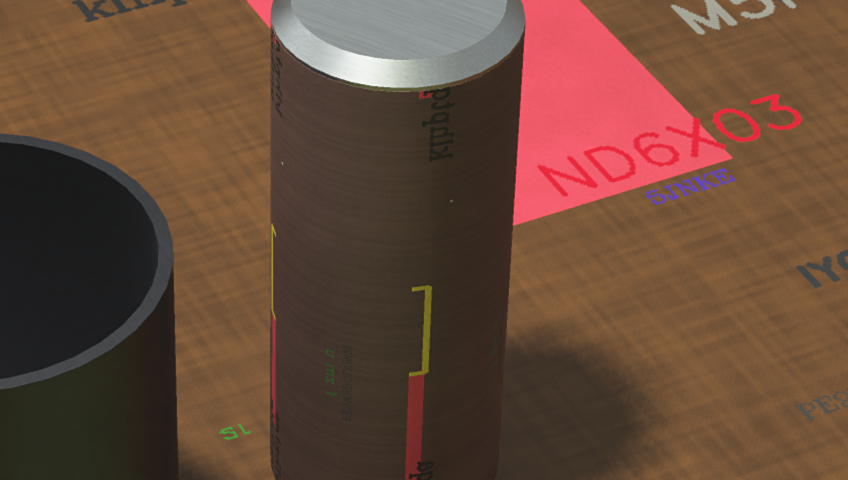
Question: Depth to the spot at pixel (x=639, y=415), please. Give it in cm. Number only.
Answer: 75.6

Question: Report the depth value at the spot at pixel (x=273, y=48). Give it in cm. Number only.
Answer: 65.5

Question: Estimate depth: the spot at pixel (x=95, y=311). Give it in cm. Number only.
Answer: 69.0

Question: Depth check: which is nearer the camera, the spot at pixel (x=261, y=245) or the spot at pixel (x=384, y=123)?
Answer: spot at pixel (x=384, y=123)

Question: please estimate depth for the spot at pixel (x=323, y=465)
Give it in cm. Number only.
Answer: 70.6

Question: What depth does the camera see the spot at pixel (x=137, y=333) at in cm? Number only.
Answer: 62.5

